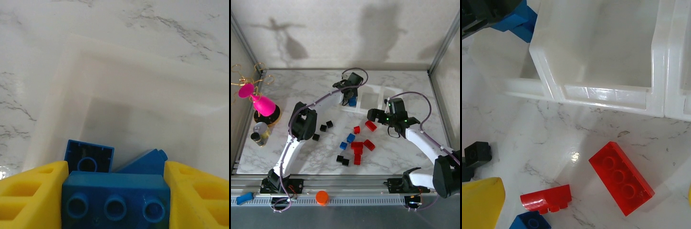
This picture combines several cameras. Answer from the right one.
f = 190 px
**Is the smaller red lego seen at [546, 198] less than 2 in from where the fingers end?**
No

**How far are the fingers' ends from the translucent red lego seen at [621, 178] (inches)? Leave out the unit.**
3.7

